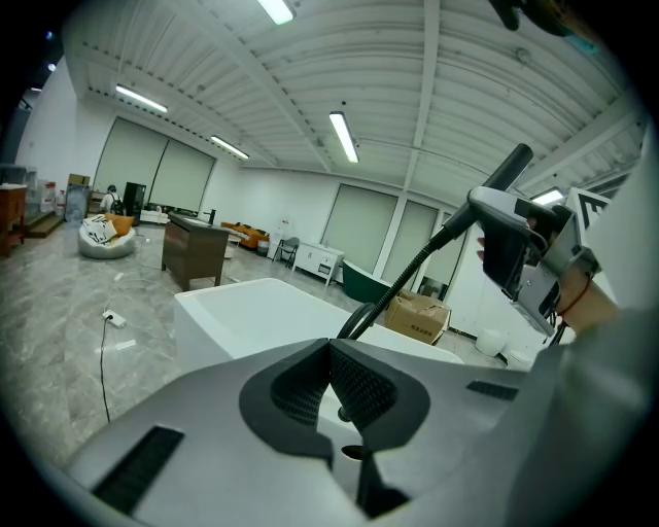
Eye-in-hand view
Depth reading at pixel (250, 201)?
about 483 cm
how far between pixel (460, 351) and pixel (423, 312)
about 133 cm
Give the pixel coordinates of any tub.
(238, 319)
